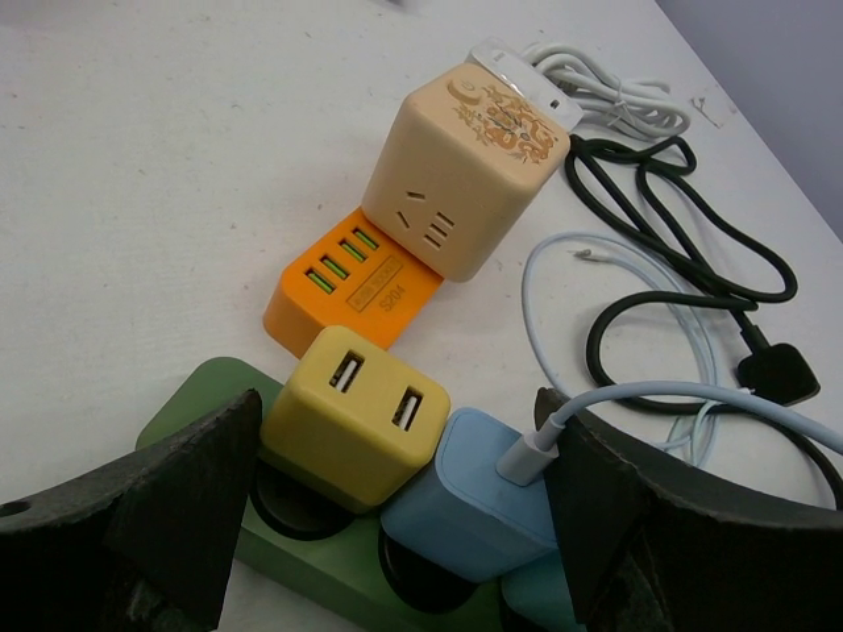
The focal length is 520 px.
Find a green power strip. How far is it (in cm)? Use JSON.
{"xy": [335, 572], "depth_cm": 14.6}
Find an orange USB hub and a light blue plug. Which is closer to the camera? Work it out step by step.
Orange USB hub: at (356, 279), depth ≈ 20.0 cm
Light blue plug: at (478, 526), depth ≈ 13.0 cm
Comparison: 13.0 < 20.0
Answer: light blue plug
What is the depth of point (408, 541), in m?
0.15
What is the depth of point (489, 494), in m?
0.13
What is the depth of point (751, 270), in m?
0.41
